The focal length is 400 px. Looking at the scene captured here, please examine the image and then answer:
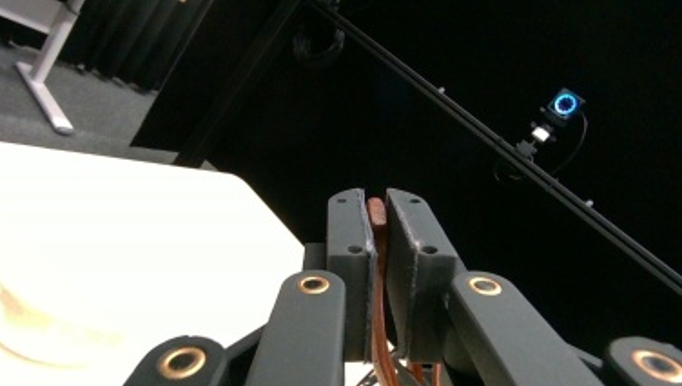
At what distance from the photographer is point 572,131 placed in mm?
1168

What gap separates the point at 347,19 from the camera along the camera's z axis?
59.69 inches

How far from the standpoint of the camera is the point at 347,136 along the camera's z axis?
5.000 feet

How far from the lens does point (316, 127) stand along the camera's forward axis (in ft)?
5.21

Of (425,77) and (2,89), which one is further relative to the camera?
(2,89)

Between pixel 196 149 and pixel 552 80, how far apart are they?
136.3cm

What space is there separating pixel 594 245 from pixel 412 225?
4.218ft

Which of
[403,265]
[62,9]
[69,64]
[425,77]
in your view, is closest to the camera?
[403,265]

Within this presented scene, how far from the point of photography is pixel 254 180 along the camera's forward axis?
68.81 inches

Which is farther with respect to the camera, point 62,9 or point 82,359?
point 62,9

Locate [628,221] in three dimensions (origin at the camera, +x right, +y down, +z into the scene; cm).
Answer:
(80.7, 8.2, 110.1)

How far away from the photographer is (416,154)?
4.580 ft

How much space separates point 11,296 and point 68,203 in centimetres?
19.3

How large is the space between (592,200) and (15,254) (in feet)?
4.24

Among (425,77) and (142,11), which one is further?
(142,11)

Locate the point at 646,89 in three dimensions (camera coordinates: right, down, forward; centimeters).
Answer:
(84.5, -28.6, 108.6)

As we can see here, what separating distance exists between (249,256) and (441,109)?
3.294 ft

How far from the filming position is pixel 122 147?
1.85 meters

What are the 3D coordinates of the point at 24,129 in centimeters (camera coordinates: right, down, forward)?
(-121.4, -24.3, 149.2)

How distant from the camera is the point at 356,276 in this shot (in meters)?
0.08

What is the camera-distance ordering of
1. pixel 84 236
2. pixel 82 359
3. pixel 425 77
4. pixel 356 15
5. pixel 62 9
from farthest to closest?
pixel 62 9
pixel 356 15
pixel 425 77
pixel 84 236
pixel 82 359

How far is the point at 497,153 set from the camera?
1213mm

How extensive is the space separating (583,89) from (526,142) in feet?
0.70
